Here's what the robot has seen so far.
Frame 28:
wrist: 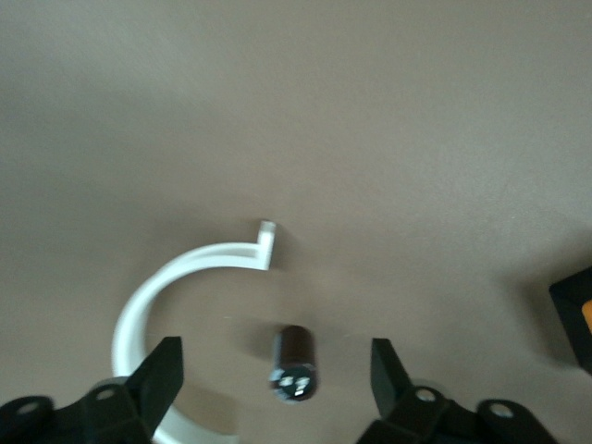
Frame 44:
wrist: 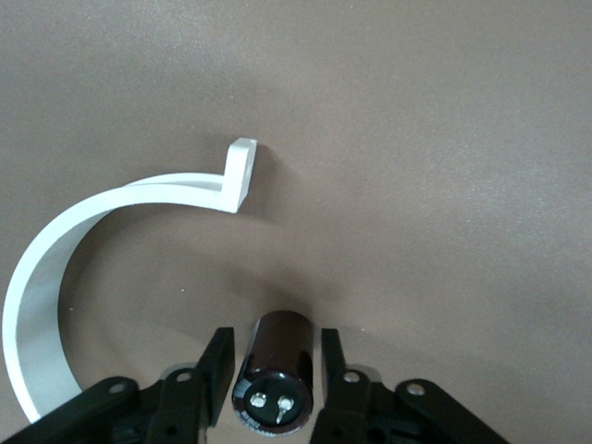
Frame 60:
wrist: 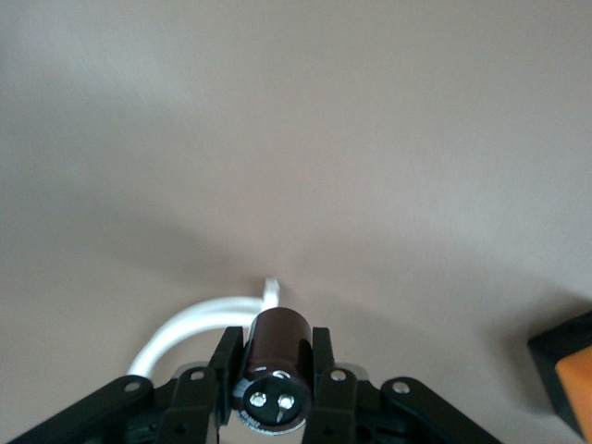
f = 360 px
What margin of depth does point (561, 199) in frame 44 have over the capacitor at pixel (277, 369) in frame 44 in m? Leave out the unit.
0.023
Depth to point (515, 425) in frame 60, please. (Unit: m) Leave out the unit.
0.282
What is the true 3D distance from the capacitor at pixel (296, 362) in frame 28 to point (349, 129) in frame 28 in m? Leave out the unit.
0.148
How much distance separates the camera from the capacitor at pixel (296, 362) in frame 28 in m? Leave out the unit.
0.215
